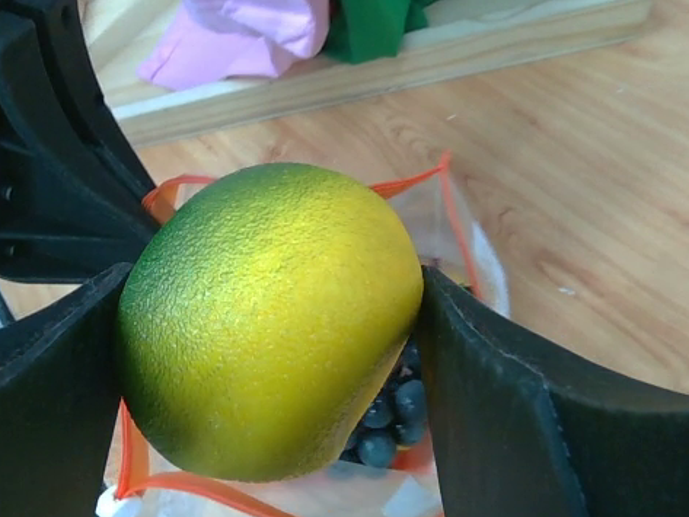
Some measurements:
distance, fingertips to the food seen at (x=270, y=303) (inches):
1.6
